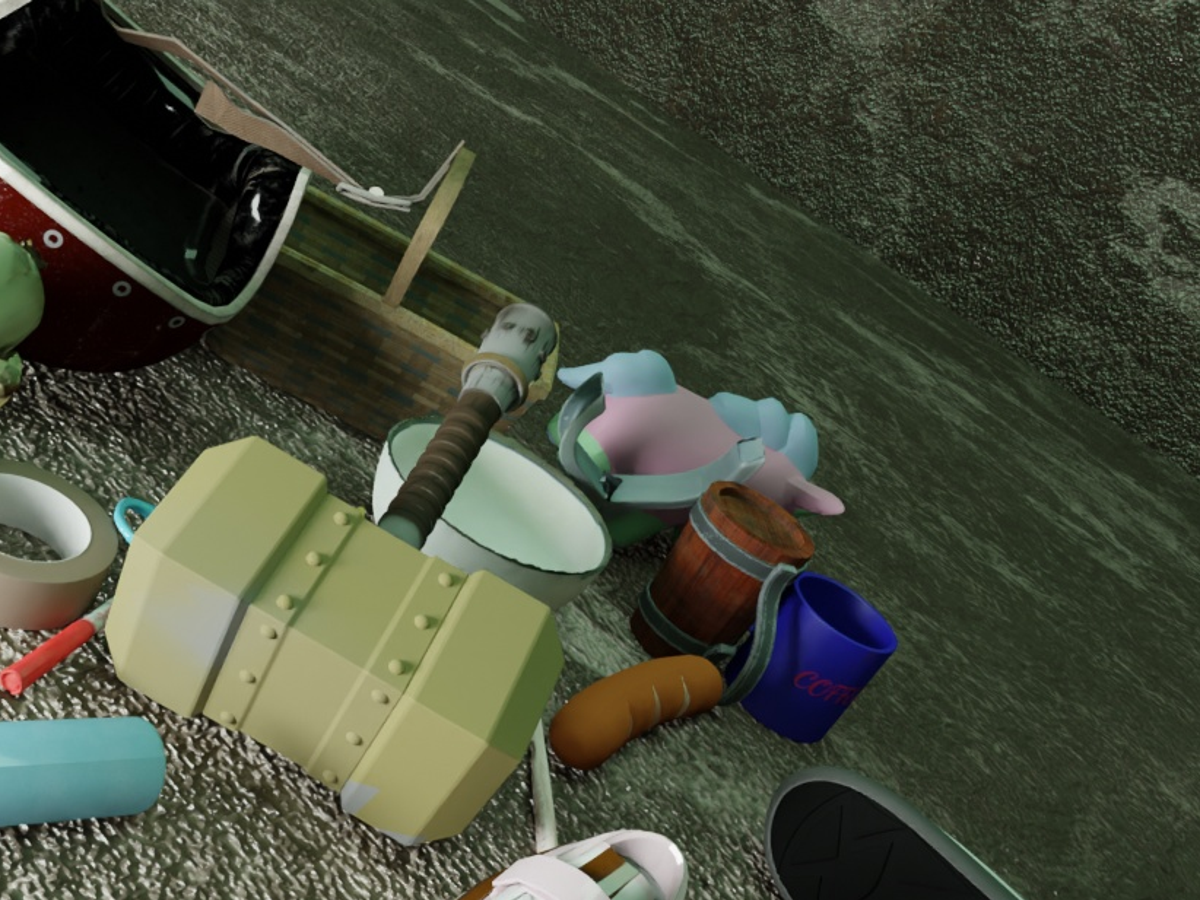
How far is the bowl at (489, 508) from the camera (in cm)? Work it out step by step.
Endpoints: (379, 456), (609, 561)
True size ≈ 15.5 cm
Size in pixels = √((609 - 379)² + (561 - 456)²) = 253 px
Focal length ≈ 1340 px
Depth = focal length · true size / size in pixels = 1340 · 15.5 / 253 = 82.1 cm
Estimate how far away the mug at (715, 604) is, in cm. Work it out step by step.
Endpoints: (754, 490), (656, 654)
True size ≈ 12.4 cm
Size in pixels = √((754 - 656)² + (654 - 490)²) = 191 px
Depth = focal length · true size / size in pixels = 1340 · 12.4 / 191 = 87.0 cm
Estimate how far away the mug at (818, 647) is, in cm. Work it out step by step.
Endpoints: (861, 596), (757, 722)
True size ≈ 11.1 cm
Size in pixels = √((861 - 757)² + (722 - 596)²) = 163 px
Depth = focal length · true size / size in pixels = 1340 · 11.1 / 163 = 91.3 cm
